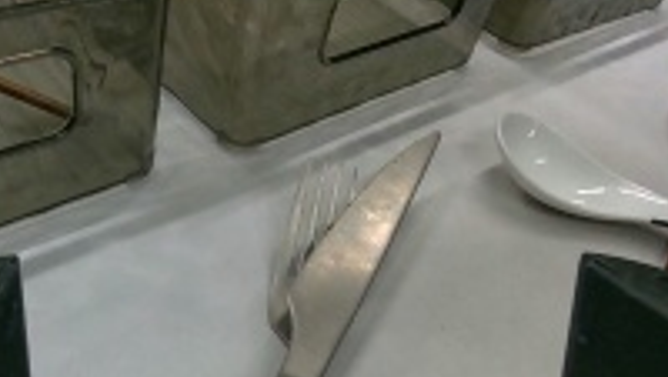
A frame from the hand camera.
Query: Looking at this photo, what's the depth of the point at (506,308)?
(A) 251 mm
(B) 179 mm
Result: A
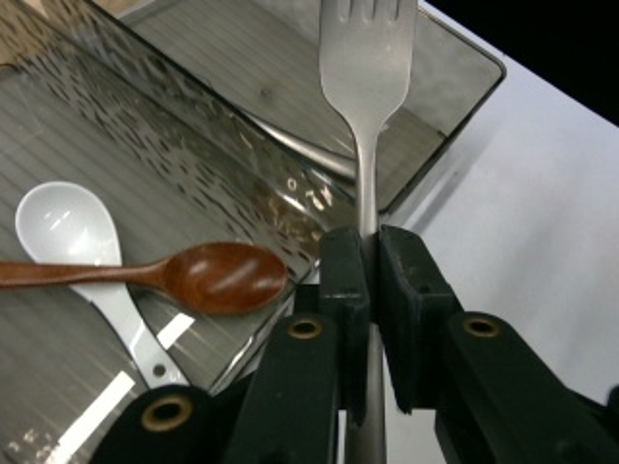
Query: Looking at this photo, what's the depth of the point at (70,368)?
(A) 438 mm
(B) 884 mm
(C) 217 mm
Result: C
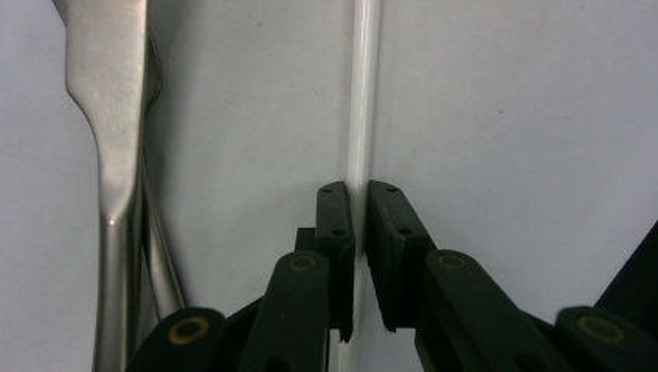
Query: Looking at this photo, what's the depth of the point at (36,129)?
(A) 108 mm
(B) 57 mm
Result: A
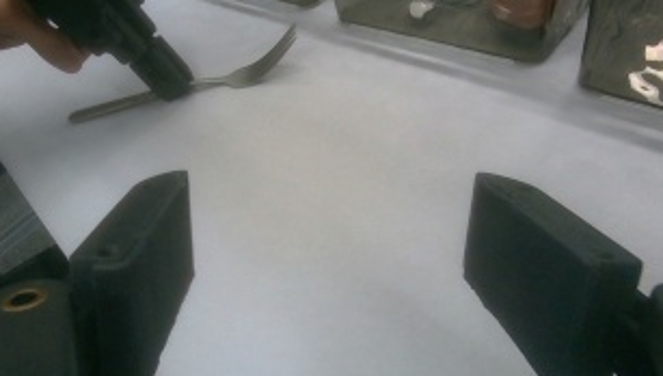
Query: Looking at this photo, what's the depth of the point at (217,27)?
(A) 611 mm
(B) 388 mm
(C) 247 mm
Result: B
